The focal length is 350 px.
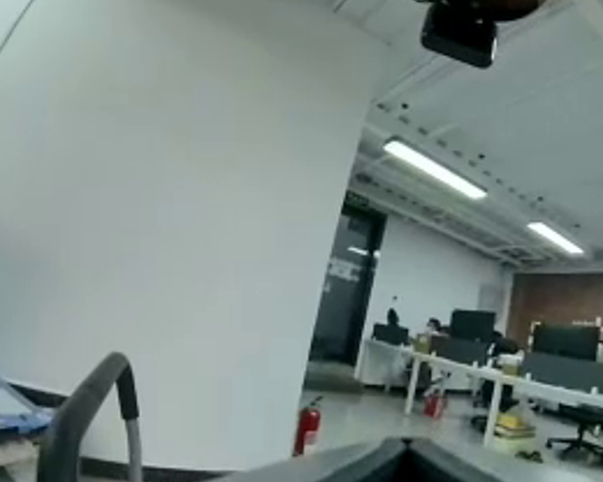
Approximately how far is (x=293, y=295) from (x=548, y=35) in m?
2.084

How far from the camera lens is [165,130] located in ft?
5.433

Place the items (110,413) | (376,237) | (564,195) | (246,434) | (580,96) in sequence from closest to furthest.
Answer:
(110,413)
(246,434)
(580,96)
(564,195)
(376,237)

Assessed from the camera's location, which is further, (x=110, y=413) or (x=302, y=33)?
(x=302, y=33)

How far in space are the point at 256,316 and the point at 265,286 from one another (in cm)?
15.4

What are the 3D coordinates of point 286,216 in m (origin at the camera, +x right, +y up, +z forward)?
(-0.078, 0.124, 1.837)

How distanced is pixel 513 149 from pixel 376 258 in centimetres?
235.0

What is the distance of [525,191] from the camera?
11.086ft

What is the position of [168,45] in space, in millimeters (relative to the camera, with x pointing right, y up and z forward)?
(-693, 949, 1676)

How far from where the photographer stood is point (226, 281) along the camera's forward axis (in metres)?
1.705

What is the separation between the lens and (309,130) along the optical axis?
6.305 feet

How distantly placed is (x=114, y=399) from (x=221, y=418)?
0.490 m

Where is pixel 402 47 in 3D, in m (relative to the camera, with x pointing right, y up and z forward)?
(0.612, 1.334, 2.171)

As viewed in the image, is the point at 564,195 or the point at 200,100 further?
the point at 564,195

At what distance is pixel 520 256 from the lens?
14.950ft

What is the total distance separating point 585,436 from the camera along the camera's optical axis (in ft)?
8.551

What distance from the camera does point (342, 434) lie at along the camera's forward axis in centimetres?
259.8

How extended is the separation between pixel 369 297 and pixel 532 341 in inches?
92.01

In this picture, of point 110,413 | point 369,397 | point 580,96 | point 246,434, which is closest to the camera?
point 110,413

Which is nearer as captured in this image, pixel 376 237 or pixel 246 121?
pixel 246 121

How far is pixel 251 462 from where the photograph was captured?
163.8 cm

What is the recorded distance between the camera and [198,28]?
1.731 metres

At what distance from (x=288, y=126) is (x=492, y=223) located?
342.2cm
